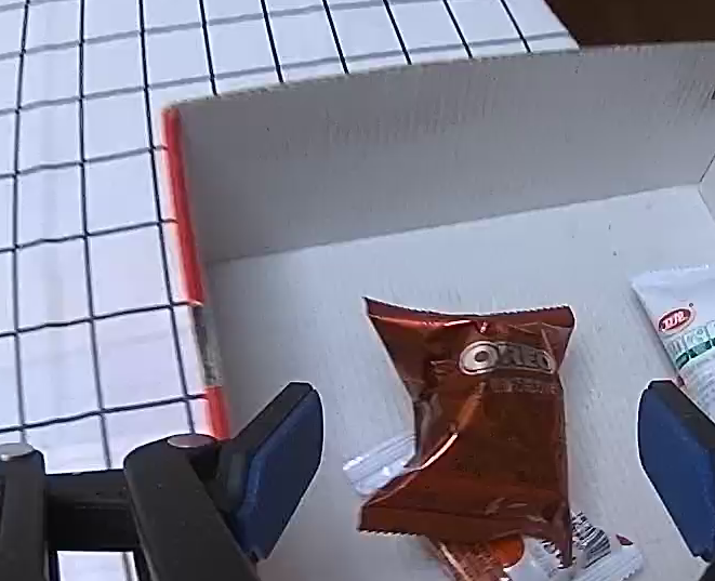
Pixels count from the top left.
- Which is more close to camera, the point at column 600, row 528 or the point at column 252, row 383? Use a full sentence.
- Looking at the point at column 600, row 528 and the point at column 252, row 383, what sits nearer the lens is the point at column 600, row 528.
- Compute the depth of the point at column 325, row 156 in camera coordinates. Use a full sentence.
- The distance from the camera to the point at column 325, row 156 is 12.7 inches.
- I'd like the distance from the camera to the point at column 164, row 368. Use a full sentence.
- The point at column 164, row 368 is at a depth of 13.5 inches.
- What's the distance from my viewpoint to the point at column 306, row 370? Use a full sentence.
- The point at column 306, row 370 has a depth from the camera of 13.5 inches.
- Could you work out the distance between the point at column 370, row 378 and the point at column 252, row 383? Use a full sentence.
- The actual distance between the point at column 370, row 378 and the point at column 252, row 383 is close to 2.0 inches.
